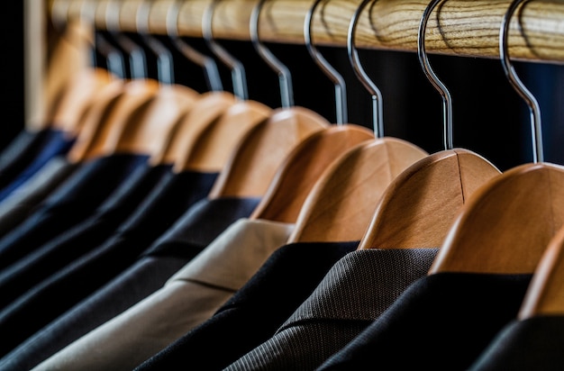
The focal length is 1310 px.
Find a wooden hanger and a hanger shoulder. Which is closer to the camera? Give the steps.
Wooden hanger: at (265, 151), depth: about 112.0 cm
Hanger shoulder: at (353, 190), depth: about 97.5 cm
Compare the depths: 97.5 < 112.0
Closer: hanger shoulder
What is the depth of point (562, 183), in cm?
83.7
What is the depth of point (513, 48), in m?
0.852
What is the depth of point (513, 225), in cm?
82.9
